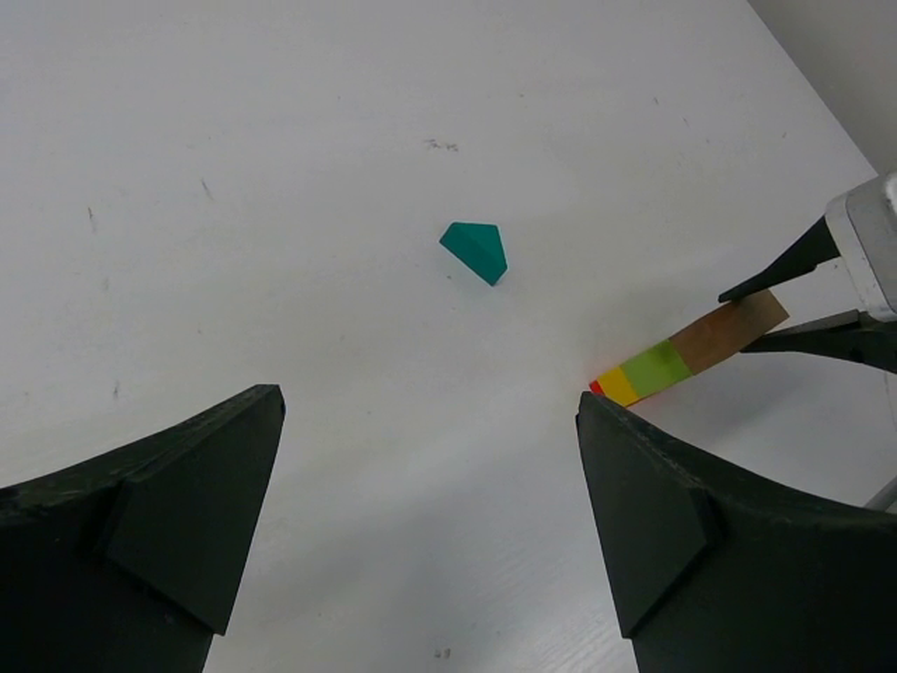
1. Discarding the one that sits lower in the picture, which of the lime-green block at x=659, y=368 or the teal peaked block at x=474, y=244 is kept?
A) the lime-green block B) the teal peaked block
B
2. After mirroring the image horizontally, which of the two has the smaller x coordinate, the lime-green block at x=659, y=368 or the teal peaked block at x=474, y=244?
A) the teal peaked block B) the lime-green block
B
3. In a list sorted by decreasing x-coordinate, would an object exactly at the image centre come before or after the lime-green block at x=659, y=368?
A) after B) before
A
